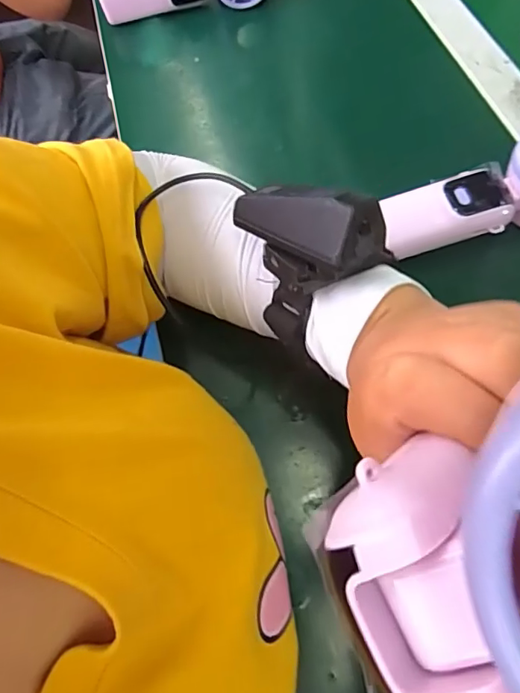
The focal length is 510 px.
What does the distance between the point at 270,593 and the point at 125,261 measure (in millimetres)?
162

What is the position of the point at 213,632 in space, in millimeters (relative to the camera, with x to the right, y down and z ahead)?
(-19, 102, 216)

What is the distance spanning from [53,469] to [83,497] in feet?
0.048

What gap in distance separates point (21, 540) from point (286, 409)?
0.183 m

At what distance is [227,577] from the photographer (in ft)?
0.738

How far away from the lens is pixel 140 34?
1.541 ft

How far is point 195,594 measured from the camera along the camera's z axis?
0.701ft

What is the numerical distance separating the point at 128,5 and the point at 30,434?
456mm

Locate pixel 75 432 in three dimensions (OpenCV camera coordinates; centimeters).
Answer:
(-6.8, 2.7, 19.3)

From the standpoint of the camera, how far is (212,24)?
47.5cm

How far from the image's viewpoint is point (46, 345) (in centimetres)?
19.1

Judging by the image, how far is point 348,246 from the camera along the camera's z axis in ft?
0.669

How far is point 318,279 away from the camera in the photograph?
22.4 centimetres

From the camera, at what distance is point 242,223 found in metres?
0.241

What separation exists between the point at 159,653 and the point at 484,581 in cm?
15.7

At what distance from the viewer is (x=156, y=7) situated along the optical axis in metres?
0.452

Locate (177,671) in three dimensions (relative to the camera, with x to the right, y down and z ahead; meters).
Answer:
(-0.030, 0.108, 0.203)
